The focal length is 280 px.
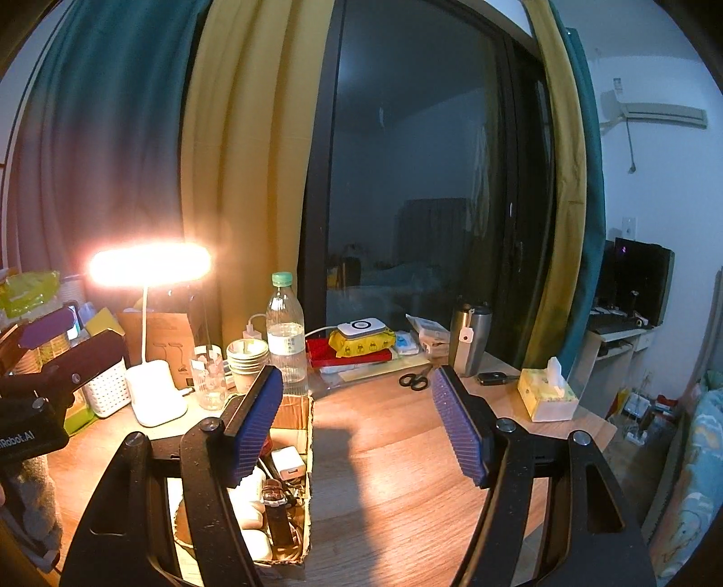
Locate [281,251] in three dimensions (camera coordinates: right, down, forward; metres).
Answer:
(-0.155, -0.090, 0.557)

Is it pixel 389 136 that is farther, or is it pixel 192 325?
pixel 389 136

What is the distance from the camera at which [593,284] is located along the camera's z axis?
0.77 m

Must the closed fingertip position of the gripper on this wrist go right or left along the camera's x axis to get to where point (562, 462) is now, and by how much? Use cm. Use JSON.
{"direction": "right", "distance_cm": 6.1}

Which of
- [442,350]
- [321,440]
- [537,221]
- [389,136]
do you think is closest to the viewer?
[321,440]

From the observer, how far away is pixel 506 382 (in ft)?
1.70

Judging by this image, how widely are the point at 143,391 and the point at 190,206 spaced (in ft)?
1.16

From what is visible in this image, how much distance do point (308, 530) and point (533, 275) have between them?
1.16m

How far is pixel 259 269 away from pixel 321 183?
0.26 metres

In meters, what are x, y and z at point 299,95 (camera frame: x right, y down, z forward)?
(-0.116, -0.404, 0.453)

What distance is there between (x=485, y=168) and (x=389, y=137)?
51.1cm

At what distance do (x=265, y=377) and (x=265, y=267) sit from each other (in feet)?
1.65

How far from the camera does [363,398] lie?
1.634ft

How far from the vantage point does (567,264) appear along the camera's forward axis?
848mm

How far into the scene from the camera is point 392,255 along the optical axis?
826mm

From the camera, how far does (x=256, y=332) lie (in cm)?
57.8

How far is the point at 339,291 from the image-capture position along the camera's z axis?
76.1cm

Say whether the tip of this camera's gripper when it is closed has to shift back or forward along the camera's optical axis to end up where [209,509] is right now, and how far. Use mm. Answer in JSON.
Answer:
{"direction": "back", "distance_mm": 88}

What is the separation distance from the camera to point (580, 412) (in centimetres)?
37.9

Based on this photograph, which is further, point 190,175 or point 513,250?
point 513,250

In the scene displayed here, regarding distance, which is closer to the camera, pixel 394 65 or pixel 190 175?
pixel 190 175

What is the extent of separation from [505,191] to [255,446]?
119.8cm

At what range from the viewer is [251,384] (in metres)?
0.42

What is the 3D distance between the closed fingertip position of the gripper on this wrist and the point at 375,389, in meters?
0.42

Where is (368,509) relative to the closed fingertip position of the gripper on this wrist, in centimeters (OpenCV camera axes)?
(1.2, 21.9, 13.2)

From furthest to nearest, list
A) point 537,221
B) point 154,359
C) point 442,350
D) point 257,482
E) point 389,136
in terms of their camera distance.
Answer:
1. point 537,221
2. point 389,136
3. point 442,350
4. point 154,359
5. point 257,482

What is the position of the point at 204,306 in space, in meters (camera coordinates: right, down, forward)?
(-0.330, 0.025, 0.544)
